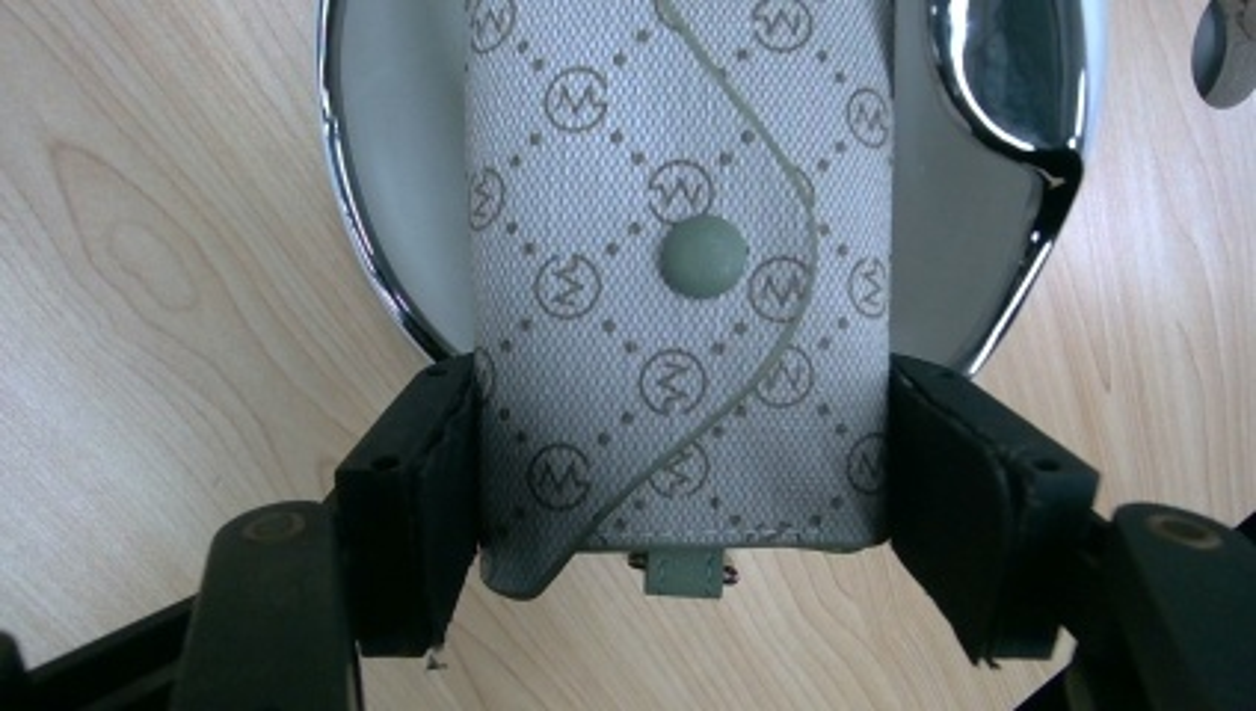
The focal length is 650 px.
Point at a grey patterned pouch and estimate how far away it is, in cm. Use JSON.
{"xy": [682, 279], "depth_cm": 7.9}
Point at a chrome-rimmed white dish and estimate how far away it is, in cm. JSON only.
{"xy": [377, 223], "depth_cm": 11.3}
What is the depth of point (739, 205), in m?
0.080
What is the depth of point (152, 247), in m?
0.158
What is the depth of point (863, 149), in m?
0.083
